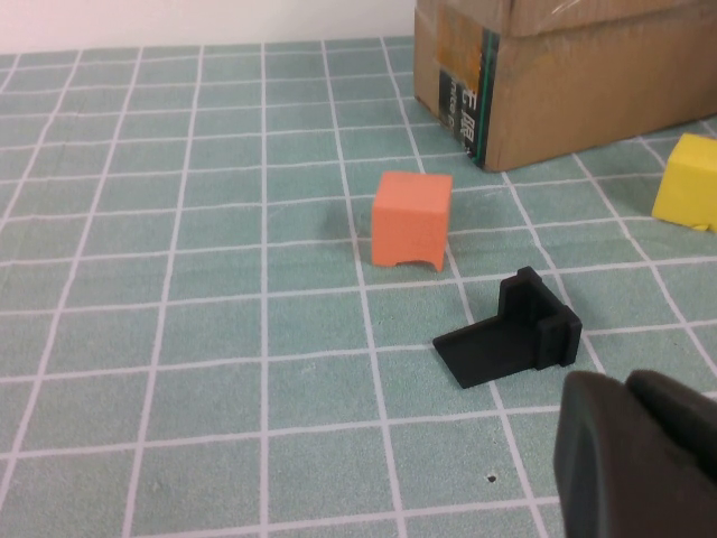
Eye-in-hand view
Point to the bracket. [511, 332]
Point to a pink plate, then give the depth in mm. I don't see any pink plate in this image.
